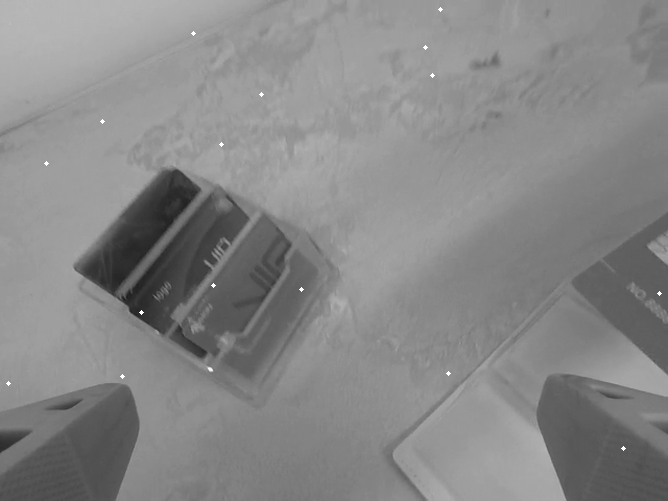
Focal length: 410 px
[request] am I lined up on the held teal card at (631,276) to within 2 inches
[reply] No
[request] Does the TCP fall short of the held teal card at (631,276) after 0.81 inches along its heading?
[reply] Yes
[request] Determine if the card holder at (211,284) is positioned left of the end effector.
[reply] Yes
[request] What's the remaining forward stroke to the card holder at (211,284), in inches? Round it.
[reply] 5 inches
